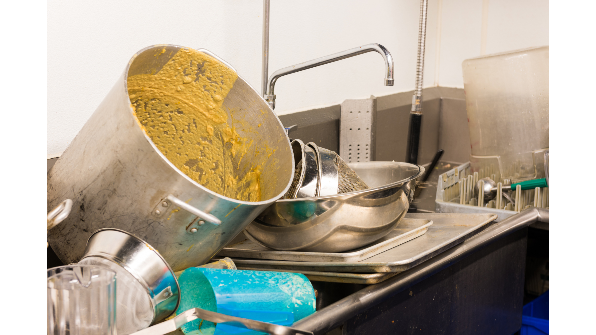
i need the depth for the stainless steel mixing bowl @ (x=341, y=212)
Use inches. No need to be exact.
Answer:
58 inches
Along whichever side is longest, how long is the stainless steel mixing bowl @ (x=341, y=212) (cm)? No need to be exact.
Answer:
36 centimeters
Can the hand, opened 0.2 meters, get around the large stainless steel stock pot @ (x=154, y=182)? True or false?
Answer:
False
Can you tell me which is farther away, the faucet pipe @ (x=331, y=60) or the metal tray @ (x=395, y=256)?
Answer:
The faucet pipe
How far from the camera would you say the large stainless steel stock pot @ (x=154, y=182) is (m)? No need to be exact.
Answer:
1.25 meters
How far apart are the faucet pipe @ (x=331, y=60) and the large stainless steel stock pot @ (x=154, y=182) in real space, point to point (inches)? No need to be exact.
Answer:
25 inches
